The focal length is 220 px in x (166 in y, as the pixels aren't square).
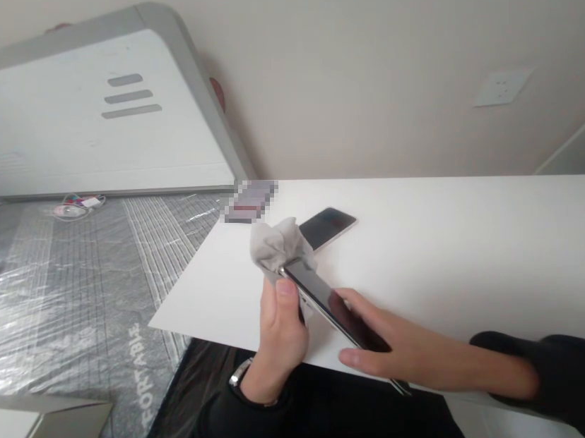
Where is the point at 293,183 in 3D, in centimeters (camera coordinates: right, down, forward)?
(0.1, -11.0, 52.9)

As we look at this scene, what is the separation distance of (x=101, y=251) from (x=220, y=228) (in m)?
0.60

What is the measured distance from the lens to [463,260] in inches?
13.57

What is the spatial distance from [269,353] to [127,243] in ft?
2.56

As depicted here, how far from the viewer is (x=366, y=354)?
0.17 meters

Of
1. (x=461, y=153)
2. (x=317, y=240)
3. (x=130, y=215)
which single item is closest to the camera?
(x=317, y=240)

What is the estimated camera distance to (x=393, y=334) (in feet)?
0.65

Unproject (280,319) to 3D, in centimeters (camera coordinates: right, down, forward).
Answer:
(-1.1, 11.4, 18.5)

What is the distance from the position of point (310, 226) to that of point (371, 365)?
0.28 metres

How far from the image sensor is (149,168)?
0.83 metres

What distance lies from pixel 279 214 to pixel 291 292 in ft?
1.04

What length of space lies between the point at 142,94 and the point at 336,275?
75.7 cm

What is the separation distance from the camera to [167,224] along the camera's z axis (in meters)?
0.78

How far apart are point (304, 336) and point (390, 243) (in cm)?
25.0

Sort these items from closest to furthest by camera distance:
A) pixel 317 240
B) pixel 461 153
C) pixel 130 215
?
pixel 317 240
pixel 461 153
pixel 130 215

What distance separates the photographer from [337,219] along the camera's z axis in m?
0.41

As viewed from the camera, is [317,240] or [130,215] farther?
[130,215]

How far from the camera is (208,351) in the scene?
467 millimetres

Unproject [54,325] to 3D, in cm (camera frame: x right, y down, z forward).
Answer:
(-61.9, 36.8, 54.0)

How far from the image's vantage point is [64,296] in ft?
1.99

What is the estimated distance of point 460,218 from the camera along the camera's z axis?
41.0 centimetres

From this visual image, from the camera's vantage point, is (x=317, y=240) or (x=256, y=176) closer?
(x=317, y=240)
